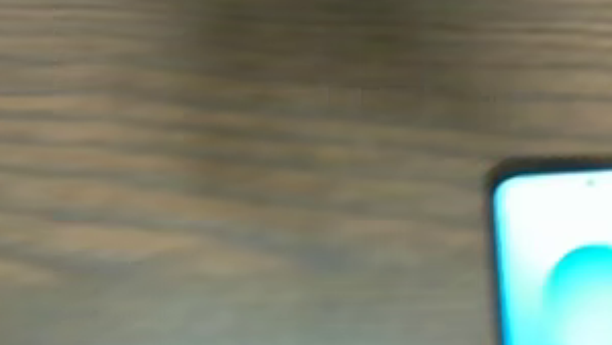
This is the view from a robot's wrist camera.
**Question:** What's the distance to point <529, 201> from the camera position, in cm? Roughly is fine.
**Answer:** 24 centimeters

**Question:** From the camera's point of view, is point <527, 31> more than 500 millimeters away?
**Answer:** No

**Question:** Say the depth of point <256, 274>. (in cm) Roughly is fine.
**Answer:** 24 centimeters

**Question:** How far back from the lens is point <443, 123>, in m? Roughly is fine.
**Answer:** 0.25 meters

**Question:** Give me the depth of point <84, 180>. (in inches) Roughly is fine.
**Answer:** 10 inches

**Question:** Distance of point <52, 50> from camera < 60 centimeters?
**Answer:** Yes

